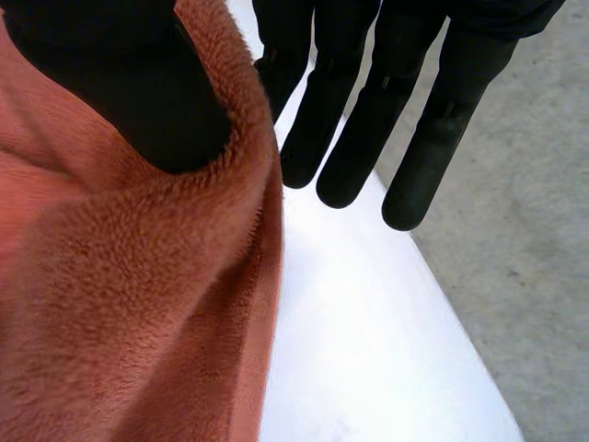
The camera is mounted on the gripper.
Measured from the camera, pixel column 284, row 325 is 29.6 centimetres away.
Measured in 3D, the distance from pixel column 289, row 393 to pixel column 555, row 367 is 47.0 centimetres.
Pixel column 555, row 367 lies at roughly 52.2 centimetres from the camera.
Looking through the camera, pixel column 384, row 261 is about 48.9 centimetres away.
Pixel column 583, row 272 lies at a distance from pixel column 384, row 261 of about 27.3 centimetres.
